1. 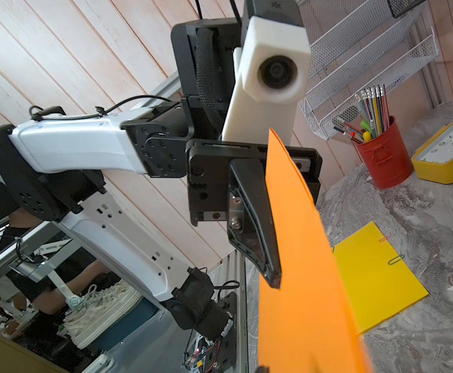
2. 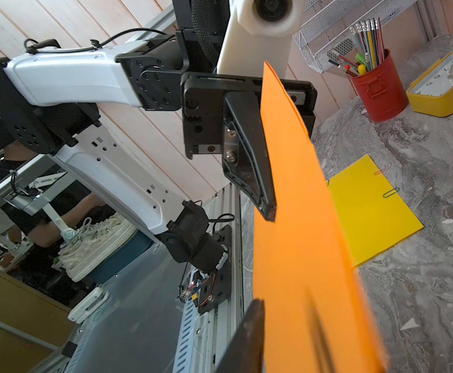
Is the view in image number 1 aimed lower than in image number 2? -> no
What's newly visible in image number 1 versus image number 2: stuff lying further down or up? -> up
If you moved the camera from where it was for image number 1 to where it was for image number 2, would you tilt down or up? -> down
